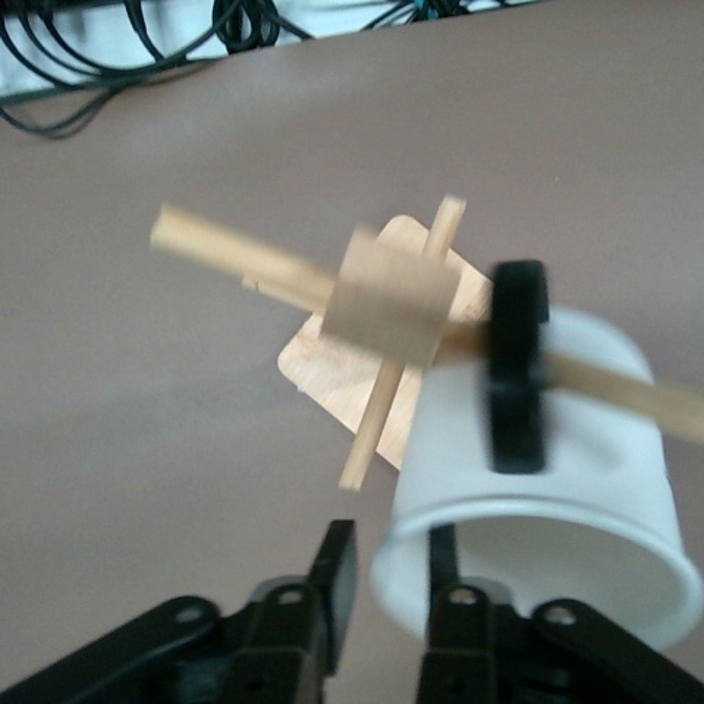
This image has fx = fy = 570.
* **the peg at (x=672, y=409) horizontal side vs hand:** right
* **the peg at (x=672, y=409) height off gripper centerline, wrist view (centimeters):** up: 5.2
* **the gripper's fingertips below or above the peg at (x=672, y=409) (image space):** below
